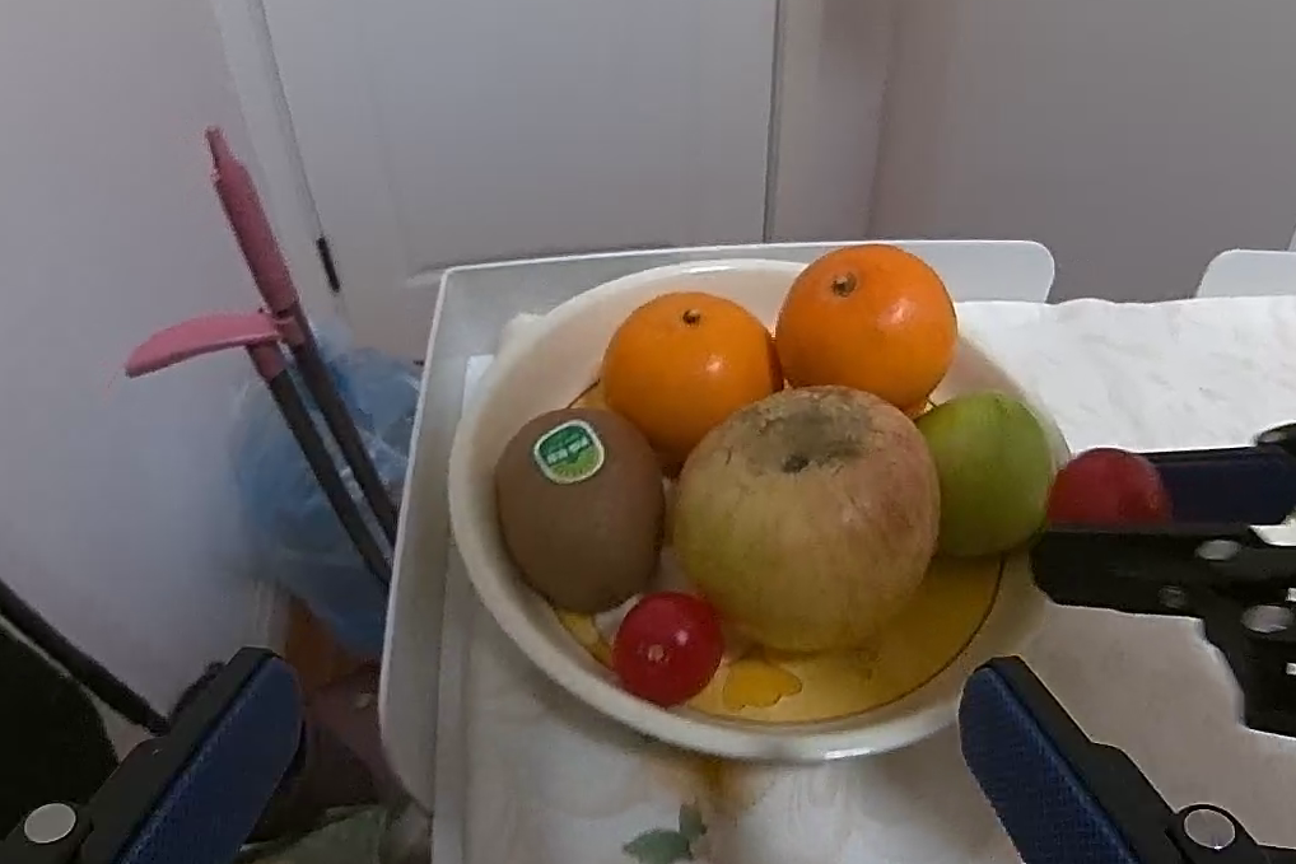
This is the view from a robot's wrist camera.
**In camera-relative terms, what left/right, up/down and forward/back movement carries the bowl at <488, 535> to the position of the big apple at <806, 522>? I need it in m.**
0.081 metres right, 0.008 metres up, 0.041 metres back

**Quick one: in the image, is the red fruit at <1105, 486> right of the kiwi or left of it?**
right

**Which side of the green fruit at <991, 471> is the kiwi on in the image, left or right?**
left

**In the photo, does the green fruit at <991, 471> lie right or left of the small red tomato at <669, 645>?**
right

**I'm curious, is the big apple narrower than 0.12 metres?**
yep

